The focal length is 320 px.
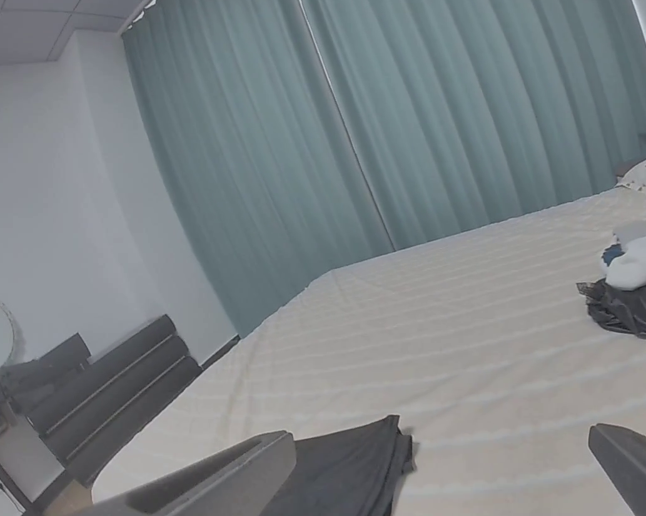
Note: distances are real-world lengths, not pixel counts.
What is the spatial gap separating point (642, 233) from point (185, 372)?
2721 millimetres

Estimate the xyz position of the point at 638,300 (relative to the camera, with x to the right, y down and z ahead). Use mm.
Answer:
(490, 66, 347)

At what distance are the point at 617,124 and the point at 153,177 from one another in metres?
3.17

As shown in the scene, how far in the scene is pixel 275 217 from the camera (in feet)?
7.42

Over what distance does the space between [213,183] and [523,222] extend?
2.10 meters

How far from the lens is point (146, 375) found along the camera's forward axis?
85.78 inches

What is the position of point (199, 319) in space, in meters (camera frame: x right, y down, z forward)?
(-0.996, 0.469, 2.609)

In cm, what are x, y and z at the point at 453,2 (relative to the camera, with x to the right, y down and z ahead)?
(56.3, -133.9, 132.9)

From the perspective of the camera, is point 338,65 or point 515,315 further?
point 338,65

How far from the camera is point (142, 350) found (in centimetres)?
223.4

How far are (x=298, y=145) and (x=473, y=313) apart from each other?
1646mm

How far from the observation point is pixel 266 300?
8.469 feet

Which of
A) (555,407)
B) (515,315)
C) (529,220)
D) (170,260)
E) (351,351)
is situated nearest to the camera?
(555,407)

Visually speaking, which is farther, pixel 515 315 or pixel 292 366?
pixel 292 366

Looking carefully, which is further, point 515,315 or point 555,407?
point 515,315

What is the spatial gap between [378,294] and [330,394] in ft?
1.69

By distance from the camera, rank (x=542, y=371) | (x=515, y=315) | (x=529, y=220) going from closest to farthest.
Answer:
(x=542, y=371), (x=515, y=315), (x=529, y=220)

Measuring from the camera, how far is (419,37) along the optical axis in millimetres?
1475

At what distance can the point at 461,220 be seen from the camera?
1690mm

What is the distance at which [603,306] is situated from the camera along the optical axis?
39.7 cm

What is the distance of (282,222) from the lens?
7.379ft

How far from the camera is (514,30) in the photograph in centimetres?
123.1

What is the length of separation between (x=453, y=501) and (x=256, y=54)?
2.35 meters
